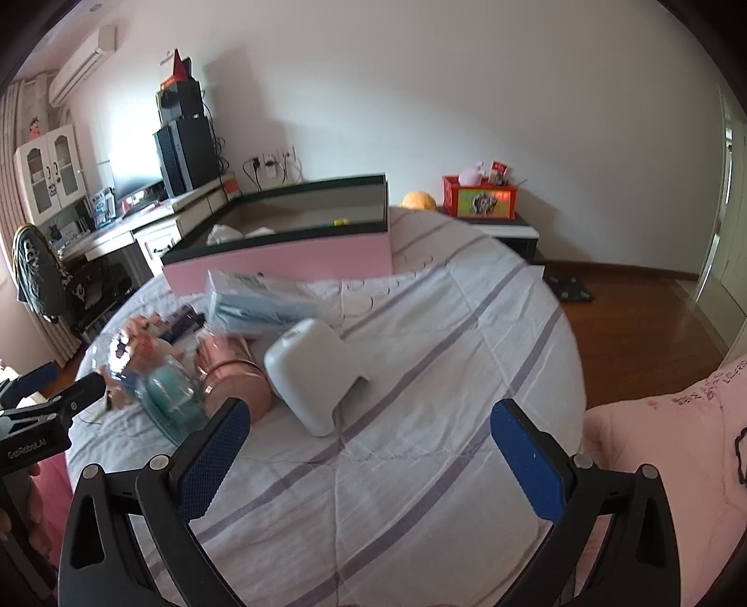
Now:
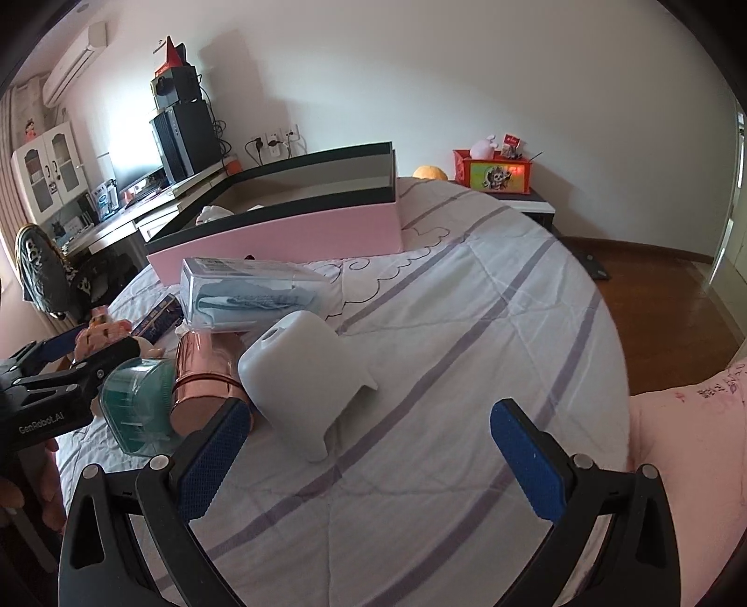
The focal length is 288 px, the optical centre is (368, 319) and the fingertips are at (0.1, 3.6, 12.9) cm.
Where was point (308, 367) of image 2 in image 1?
[321, 359]
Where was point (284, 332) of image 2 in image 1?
[300, 334]
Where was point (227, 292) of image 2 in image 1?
[241, 304]
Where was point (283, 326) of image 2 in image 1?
[299, 329]
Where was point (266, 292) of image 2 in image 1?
[273, 308]
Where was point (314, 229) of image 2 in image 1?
[316, 253]
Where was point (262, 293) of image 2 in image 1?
[269, 308]
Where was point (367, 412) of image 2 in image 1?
[363, 398]
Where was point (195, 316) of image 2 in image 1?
[215, 321]
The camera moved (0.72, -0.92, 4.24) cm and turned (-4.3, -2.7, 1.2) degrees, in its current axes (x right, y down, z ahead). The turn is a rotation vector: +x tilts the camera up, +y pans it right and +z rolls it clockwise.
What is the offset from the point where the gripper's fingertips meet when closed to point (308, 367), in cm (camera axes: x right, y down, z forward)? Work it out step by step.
In image 1: (321, 359)
Lens distortion: small
With the camera's turn undone = (321, 359) rotated by (4.3, 2.7, -1.2) degrees = (336, 338)
Shift in y = 338 - 367 = -29 px
Pixels from centre = 338 - 319 = 19 px
Depth = (focal length × move down - pixels from centre × move ahead) / shift = (288 × (-0.92) - 19 × 4.24) / (-29) = (-264.96 - 80.56) / (-29) = -345.52 / (-29) = 11.9 cm
Right of the camera = (x - centre x) × depth / focal length = (308 - 368) × 11.9 / 288 = -2.5 cm
Down from the camera = (y - centre y) × depth / focal length = (367 - 319) × 11.9 / 288 = 2.0 cm
Offset = (right, down, depth) - fingertips = (-2.5, 2.0, 11.9) - (0.1, 3.6, 12.9) = (-2.6, -1.6, -1.0) cm
Between the fingers? no
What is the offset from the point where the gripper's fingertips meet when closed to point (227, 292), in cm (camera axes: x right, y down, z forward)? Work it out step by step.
In image 1: (241, 304)
Lens distortion: too large to triangulate
Depth ≈ 14.8 cm
Right of the camera ≈ -7.9 cm
Down from the camera ≈ -1.6 cm
Offset = (right, down, depth) - fingertips = (-7.9, -1.6, 14.8) - (0.1, 3.6, 12.9) = (-8.0, -5.2, 1.9) cm
Between the fingers? no
